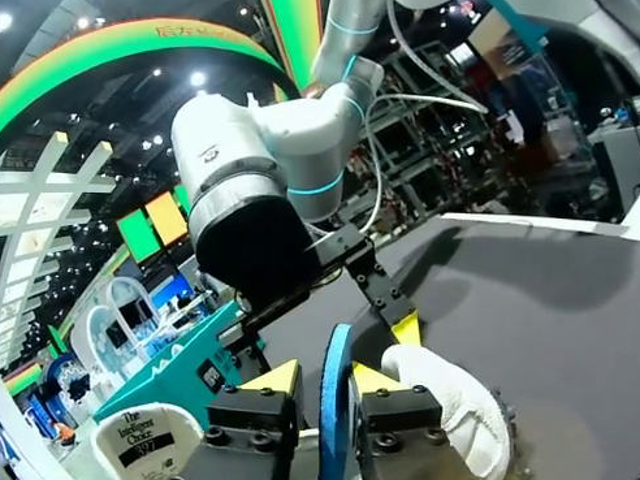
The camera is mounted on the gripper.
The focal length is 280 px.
What is the distance between the camera and the surface at (515, 66)?
Answer:
2.53 metres, roughly.
Say whether the surface at (138, 220) is located less than 9.6 metres from the camera that shot this.
Answer:
yes
camera to the surface at (106, 329) distance pls
Answer:
3.90 metres from the camera.
Which lies at the greater depth: the surface at (219, 83) or the surface at (384, 147)?
Answer:
The surface at (219, 83) is deeper.
Range to the surface at (333, 39)?
Answer:
About 0.45 metres from the camera.
